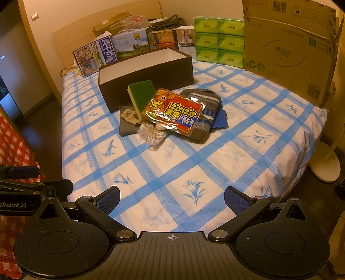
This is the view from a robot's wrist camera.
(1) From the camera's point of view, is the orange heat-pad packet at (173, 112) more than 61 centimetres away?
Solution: no
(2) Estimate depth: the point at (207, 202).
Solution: approximately 29.1 centimetres
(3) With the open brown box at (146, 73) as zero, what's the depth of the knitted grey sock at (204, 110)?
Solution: approximately -8.8 centimetres
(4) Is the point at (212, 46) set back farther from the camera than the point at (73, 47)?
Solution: no
